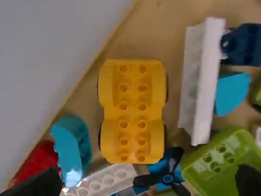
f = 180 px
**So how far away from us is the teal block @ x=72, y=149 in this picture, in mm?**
From the viewpoint of this photo, the teal block @ x=72, y=149 is 164 mm away.

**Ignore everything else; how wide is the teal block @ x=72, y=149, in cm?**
The teal block @ x=72, y=149 measures 3.2 cm across.

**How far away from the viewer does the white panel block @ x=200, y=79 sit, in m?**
Relative to the camera, the white panel block @ x=200, y=79 sits at a depth of 0.141 m.

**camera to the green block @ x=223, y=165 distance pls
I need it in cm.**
Relative to the camera, the green block @ x=223, y=165 sits at a depth of 18.1 cm.

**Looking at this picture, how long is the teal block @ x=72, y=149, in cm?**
From one end to the other, the teal block @ x=72, y=149 is roughly 6.3 cm.

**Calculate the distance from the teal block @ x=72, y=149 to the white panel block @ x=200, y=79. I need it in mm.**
A straight line from the teal block @ x=72, y=149 to the white panel block @ x=200, y=79 would be 126 mm long.

